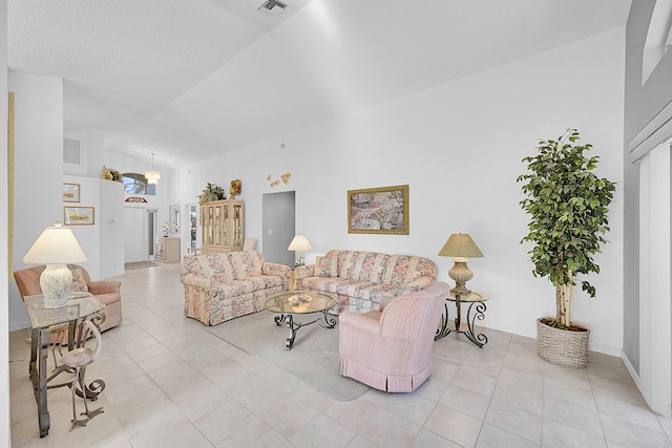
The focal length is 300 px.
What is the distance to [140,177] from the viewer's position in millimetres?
10297

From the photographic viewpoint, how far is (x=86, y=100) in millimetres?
5391

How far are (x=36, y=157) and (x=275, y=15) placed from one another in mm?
3854

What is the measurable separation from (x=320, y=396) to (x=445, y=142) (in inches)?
136

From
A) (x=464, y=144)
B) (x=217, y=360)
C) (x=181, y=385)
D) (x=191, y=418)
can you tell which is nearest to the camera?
(x=191, y=418)

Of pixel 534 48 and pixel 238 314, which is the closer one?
pixel 534 48

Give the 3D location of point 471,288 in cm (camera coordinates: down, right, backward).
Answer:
(83, 177, -390)

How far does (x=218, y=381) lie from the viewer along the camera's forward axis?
257 centimetres

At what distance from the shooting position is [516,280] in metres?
3.57

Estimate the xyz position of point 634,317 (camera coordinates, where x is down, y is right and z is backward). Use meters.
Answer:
(0.83, 2.67, -2.68)

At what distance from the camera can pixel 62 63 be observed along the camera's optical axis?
4141 millimetres

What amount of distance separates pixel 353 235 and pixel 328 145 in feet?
5.73

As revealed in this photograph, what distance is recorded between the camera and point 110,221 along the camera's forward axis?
7344 millimetres

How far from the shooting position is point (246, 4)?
3.38m

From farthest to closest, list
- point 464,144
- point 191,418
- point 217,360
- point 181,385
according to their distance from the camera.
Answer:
point 464,144 > point 217,360 > point 181,385 > point 191,418

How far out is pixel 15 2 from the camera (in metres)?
3.11

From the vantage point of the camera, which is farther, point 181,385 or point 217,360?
point 217,360

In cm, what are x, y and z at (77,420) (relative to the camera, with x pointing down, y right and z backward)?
(133, -176, -204)

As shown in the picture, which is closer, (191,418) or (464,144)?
(191,418)

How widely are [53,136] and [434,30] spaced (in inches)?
210

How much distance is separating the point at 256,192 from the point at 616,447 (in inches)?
267

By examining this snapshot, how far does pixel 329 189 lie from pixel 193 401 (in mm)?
3932

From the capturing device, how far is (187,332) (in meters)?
3.73
